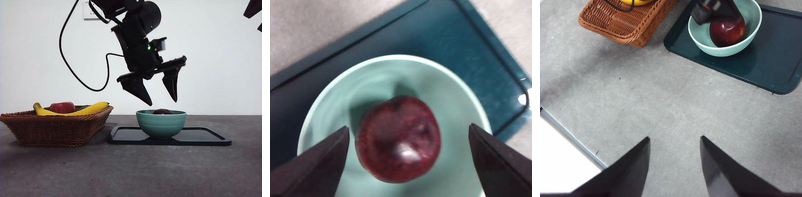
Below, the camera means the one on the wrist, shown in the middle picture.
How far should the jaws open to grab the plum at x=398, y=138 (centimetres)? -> Roughly 6.0 cm
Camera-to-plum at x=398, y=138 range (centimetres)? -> Roughly 14.9 cm
